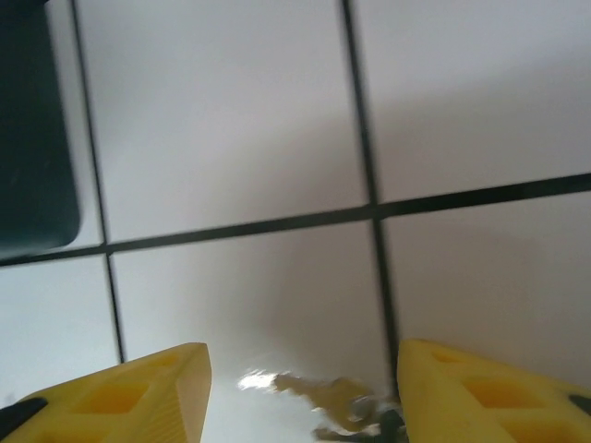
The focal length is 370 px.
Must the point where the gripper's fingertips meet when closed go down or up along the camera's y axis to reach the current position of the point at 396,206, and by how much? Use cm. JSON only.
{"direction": "up", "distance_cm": 3.9}

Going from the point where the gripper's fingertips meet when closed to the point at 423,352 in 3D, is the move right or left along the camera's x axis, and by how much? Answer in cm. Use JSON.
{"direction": "right", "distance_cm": 2.6}

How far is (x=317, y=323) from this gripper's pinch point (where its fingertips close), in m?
0.014

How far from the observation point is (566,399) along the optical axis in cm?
6.2

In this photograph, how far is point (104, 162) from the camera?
0.132 meters

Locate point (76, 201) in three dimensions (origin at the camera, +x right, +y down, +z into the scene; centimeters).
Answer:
(-8.3, -0.9, 13.8)

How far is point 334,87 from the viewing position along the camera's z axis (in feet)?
0.322

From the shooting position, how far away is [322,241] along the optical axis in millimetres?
102

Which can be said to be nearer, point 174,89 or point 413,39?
point 413,39

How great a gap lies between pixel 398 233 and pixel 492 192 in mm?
24

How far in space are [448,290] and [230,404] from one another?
0.077 m

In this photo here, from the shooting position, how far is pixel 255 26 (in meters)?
0.106

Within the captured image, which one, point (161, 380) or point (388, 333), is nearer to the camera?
point (161, 380)

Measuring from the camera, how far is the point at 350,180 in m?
0.098

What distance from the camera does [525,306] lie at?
8.4cm

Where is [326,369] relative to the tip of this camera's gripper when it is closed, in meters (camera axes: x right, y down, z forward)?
(0.007, 0.007, 0.011)

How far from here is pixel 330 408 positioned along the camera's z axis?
104mm

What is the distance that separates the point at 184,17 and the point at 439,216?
99mm

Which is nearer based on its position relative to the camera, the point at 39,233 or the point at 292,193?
the point at 292,193

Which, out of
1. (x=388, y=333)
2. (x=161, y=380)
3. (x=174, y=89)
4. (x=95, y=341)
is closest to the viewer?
(x=161, y=380)

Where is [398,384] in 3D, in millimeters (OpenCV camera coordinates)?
(27, 41, 94)

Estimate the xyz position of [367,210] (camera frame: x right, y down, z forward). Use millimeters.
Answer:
(19, -4, 97)

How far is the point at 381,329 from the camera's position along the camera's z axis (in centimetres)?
9.7

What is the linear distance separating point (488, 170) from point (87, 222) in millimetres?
136

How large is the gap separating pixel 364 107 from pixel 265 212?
0.133 ft

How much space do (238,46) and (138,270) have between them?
82mm

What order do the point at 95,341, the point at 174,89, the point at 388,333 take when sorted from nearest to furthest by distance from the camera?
the point at 388,333 → the point at 174,89 → the point at 95,341
